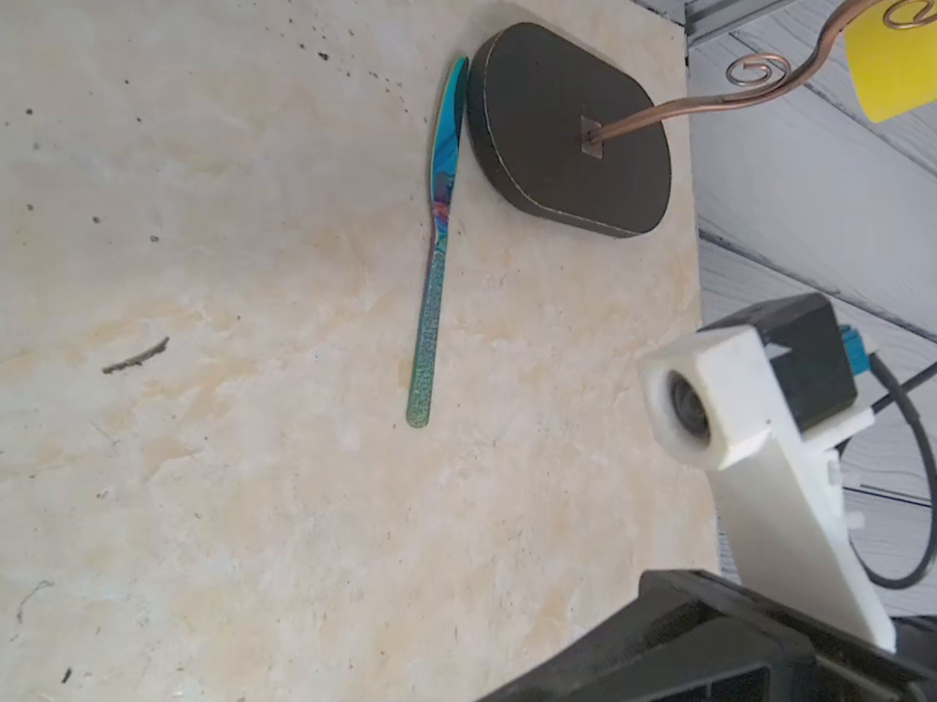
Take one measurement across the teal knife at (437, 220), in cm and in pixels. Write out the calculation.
Real size ≈ 21.9 cm
Edges: (414, 427), (456, 61)
Apparent size = √((456 - 414)² + (427 - 61)²) = 368 px
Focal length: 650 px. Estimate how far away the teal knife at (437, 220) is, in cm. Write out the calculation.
Depth = focal length × real size / apparent size = 650 × 21.9 / 368 = 38.7 cm
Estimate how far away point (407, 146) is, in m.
0.387
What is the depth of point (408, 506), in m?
0.383
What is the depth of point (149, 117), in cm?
28.7
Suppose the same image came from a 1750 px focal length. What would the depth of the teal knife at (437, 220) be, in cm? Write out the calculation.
Depth = focal length × real size / apparent size = 1750 × 21.9 / 368 = 104.1 cm
